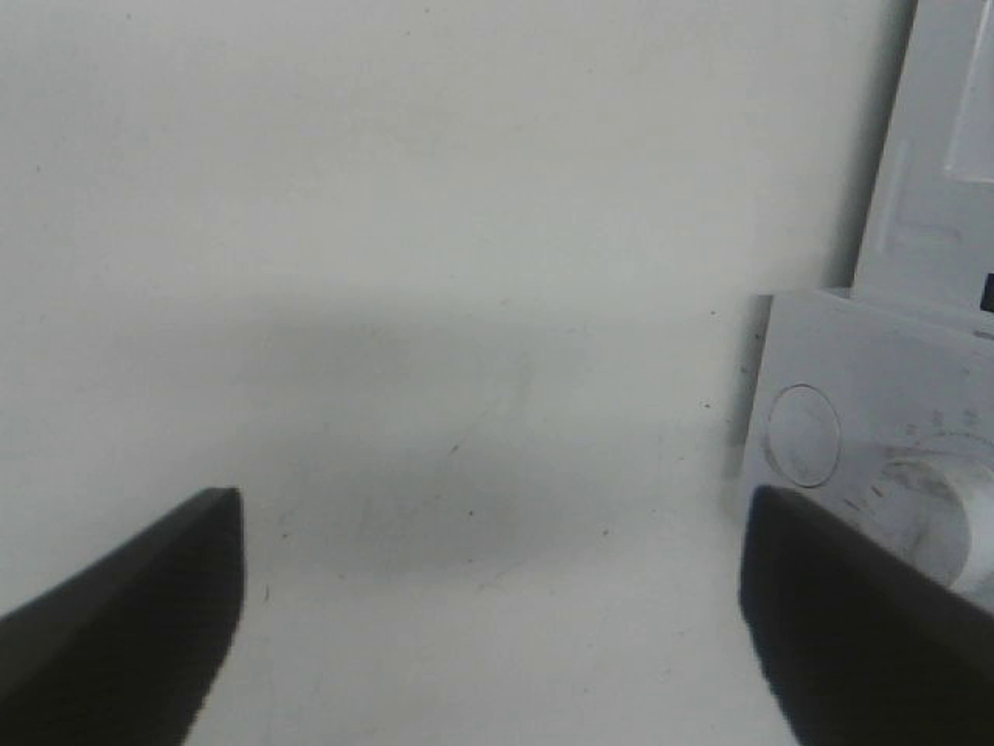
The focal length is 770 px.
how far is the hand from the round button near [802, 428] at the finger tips Around 0.19 metres
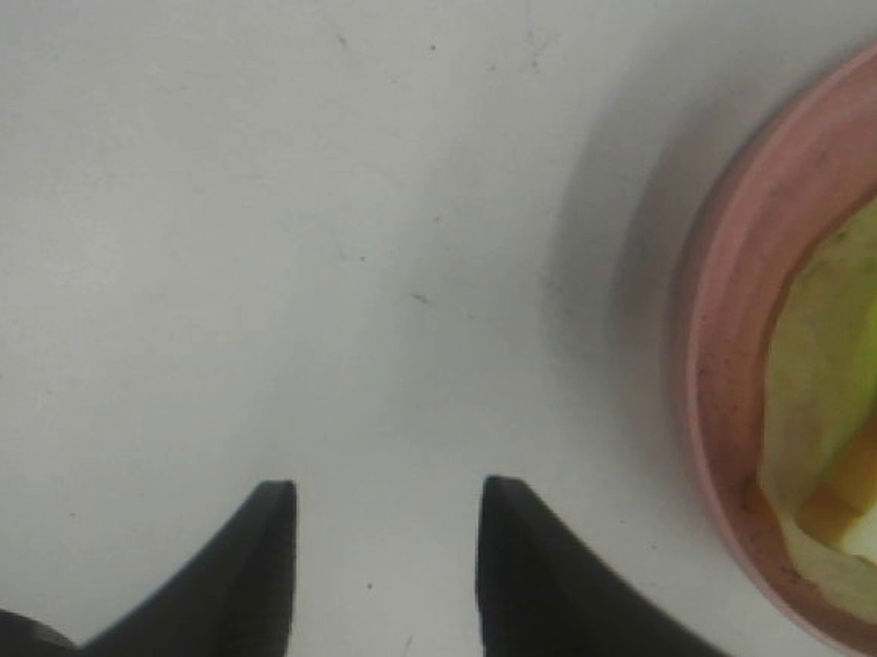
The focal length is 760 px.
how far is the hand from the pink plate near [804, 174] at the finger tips Around 0.20 metres
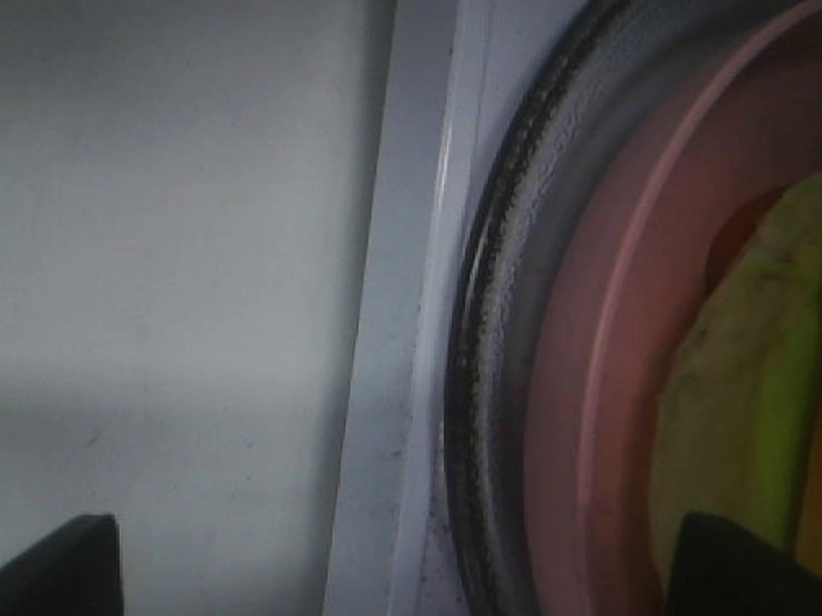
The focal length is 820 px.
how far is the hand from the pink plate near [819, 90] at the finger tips Around 0.16 metres
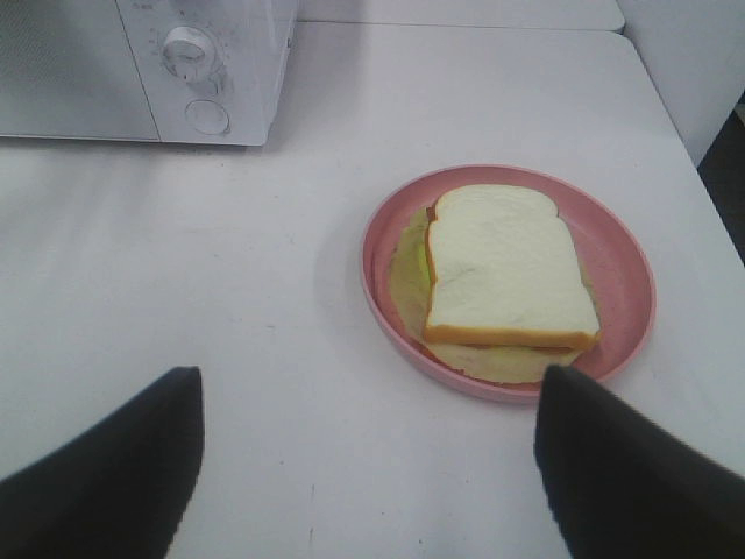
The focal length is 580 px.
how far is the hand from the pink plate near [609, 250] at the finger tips Around 0.39 metres
